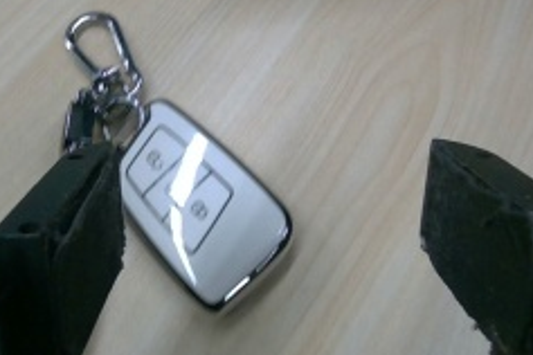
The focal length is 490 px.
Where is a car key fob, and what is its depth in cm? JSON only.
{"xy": [210, 219], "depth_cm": 14.8}
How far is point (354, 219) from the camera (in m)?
0.164
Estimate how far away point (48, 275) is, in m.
0.067
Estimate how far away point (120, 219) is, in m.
0.099
